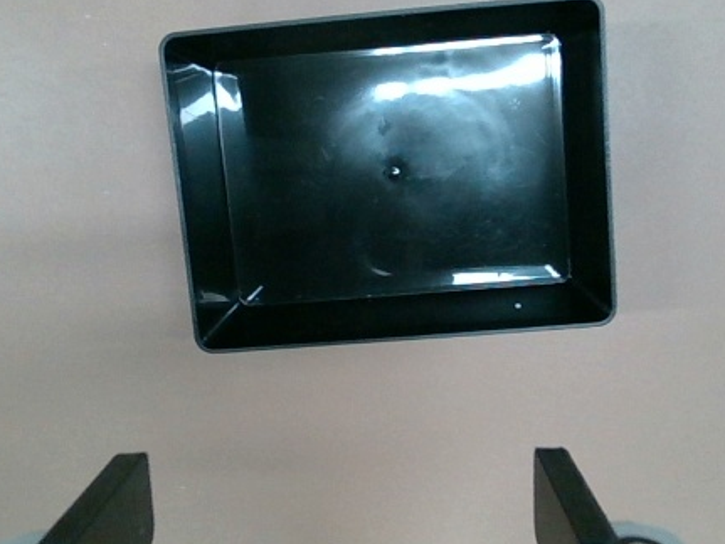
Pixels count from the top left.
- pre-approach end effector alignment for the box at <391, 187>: Right by 1.9 centimetres; up by 4.4 centimetres
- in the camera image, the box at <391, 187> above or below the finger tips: Above
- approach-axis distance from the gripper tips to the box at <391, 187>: 42.5 centimetres
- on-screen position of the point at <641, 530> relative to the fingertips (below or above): Below
